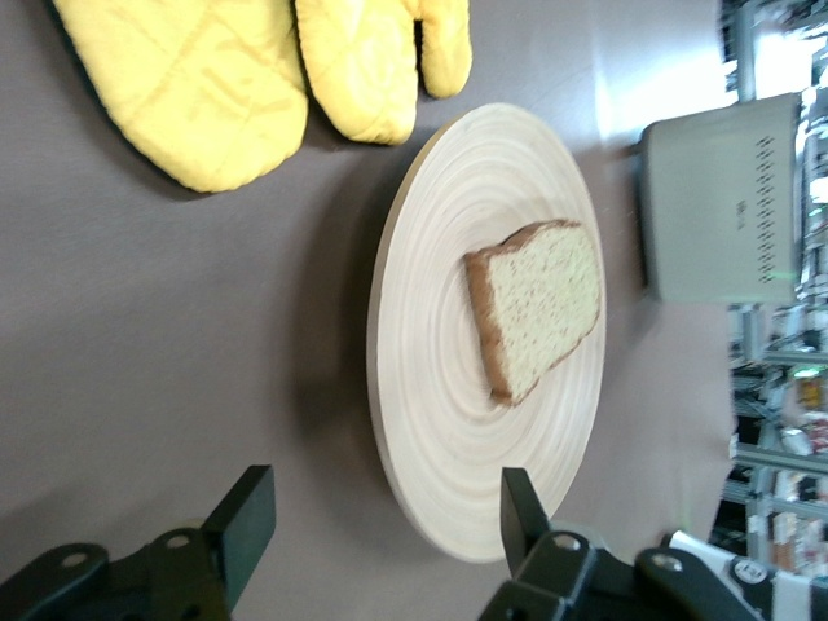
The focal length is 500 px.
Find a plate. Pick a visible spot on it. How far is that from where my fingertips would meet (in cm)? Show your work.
Where the fingertips would meet: pixel (386, 505), depth ≈ 16.4 cm
Plate: pixel (496, 174), depth ≈ 34.0 cm
Ahead = object depth - fingertip depth = 34.0 - 16.4 = 17.6 cm
Right of the fingertips ≈ 6.3 cm
Down from the fingertips ≈ -15.9 cm
Distance = √(ahead² + right² + down²) = √(17.6² + 6.3² + (-15.9)²) = 24.5 cm
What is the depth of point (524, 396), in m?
0.367
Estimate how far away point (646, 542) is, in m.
0.731
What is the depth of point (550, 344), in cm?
38.8
